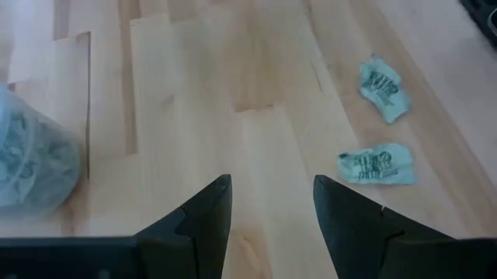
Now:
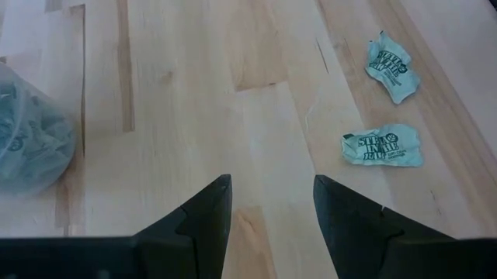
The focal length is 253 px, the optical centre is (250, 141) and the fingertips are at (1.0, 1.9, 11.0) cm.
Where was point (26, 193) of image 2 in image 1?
[35, 216]
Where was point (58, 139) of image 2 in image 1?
[64, 163]
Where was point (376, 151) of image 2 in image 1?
[371, 170]
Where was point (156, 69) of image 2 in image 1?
[158, 92]
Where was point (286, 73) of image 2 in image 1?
[283, 94]
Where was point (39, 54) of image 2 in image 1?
[47, 81]
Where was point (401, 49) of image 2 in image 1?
[391, 71]
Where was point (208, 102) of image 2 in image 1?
[209, 124]
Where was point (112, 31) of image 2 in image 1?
[116, 56]
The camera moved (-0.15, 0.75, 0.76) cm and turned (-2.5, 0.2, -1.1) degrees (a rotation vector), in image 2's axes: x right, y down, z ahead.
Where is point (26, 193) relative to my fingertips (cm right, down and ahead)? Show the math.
In image 1: (35, 216)
Lens distortion: small
Corrected for the turn = (35, 216) rotated by (2.5, -0.2, 1.1) degrees = (35, 200)
Parallax in x = 35 - 26 = 9 px, too small to triangulate
Estimated depth: about 18.1 cm
Right of the camera: about -16.3 cm
Down from the camera: about 3.8 cm
From the fingertips = (right, down, depth) - fingertips = (-16.3, 3.8, 18.1) - (1.0, 1.9, 11.0) = (-17.3, 1.9, 7.1) cm
Between the fingers? no
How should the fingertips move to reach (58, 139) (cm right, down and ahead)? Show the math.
In image 1: (64, 163)
Lens distortion: small
Corrected for the turn = (64, 163) rotated by (2.5, -0.2, 1.1) degrees = (63, 148)
Parallax in y = 148 - 139 = 9 px, too small to triangulate
Estimated depth: about 18.4 cm
Right of the camera: about -14.2 cm
Down from the camera: about -0.2 cm
From the fingertips = (right, down, depth) - fingertips = (-14.2, -0.2, 18.4) - (1.0, 1.9, 11.0) = (-15.2, -2.1, 7.4) cm
Between the fingers? no
